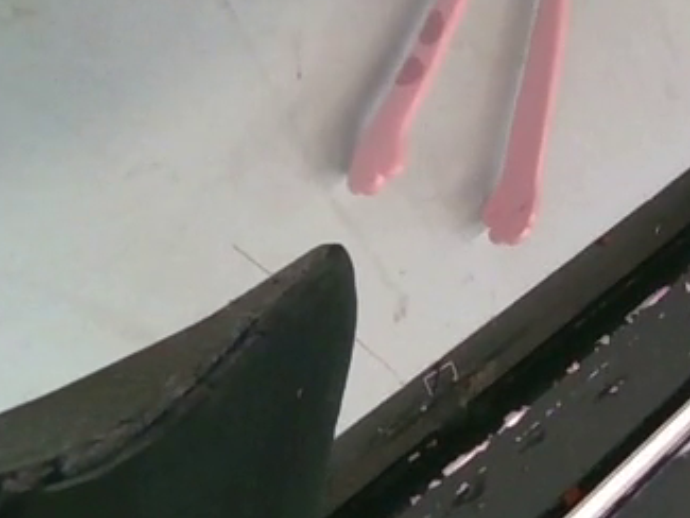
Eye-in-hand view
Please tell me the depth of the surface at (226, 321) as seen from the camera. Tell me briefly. The camera is 11.8 cm from the surface at (226, 321).
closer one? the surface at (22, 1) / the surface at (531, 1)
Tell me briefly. Closer: the surface at (22, 1)
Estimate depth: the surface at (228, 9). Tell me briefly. The surface at (228, 9) sits about 30.6 cm away.
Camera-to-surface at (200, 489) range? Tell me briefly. Depth: 9.6 cm.
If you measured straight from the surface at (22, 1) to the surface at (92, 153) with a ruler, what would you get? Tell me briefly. They're about 4.8 cm apart.
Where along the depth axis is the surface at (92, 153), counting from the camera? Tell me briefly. 29.7 cm from the camera.
